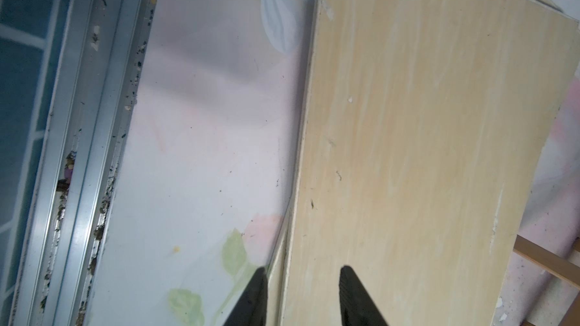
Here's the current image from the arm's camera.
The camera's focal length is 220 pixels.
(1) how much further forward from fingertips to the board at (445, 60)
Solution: 15.7cm.
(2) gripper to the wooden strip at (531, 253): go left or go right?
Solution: Right.
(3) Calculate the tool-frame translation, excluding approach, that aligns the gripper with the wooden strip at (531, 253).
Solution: 28.9cm right / 14.7cm down.
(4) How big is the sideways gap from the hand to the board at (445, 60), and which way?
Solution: 13.5cm right.
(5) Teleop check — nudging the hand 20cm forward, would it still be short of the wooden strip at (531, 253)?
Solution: Nope.
